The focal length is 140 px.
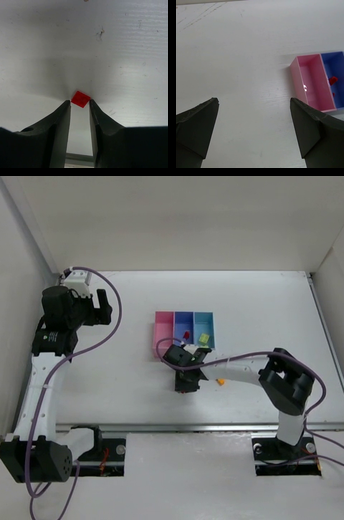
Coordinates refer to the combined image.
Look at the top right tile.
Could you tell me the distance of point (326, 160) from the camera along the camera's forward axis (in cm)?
7.3

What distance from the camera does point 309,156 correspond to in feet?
0.30

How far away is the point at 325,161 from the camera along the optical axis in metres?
0.07

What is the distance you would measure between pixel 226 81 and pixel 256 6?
311mm

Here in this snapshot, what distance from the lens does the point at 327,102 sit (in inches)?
15.33

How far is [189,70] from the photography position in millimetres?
427

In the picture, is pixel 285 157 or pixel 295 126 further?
pixel 285 157

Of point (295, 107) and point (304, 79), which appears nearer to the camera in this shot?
point (295, 107)

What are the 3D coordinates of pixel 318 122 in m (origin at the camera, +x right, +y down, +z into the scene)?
(0.035, 0.023, 0.081)

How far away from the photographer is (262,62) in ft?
1.50

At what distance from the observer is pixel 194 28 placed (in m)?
0.47

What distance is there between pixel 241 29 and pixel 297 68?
24.5 cm

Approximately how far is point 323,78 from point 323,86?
0.080ft

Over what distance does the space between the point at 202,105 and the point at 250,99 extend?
302mm

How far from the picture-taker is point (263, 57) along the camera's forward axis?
46.1 centimetres

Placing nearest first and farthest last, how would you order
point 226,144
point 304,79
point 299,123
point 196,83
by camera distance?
1. point 299,123
2. point 226,144
3. point 196,83
4. point 304,79

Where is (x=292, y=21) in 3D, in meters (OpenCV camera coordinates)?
(0.120, -0.231, 0.511)
